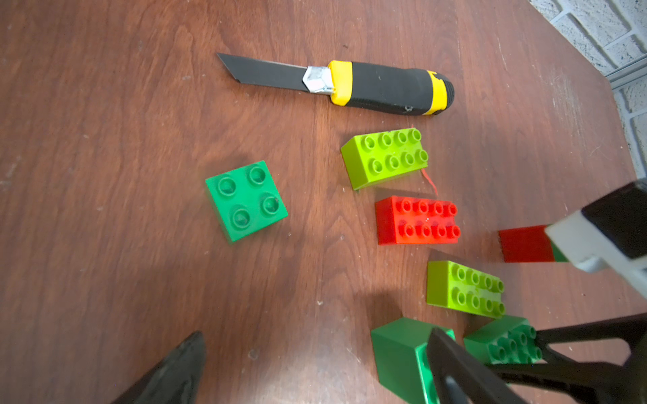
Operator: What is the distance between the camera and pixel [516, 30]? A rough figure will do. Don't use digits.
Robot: Three hundred fifty-nine millimetres.
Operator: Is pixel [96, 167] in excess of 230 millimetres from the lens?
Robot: Nope.
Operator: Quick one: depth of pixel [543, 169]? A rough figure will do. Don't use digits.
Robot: Three hundred four millimetres.
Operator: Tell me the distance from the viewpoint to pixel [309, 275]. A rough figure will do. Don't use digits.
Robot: One hundred forty millimetres.
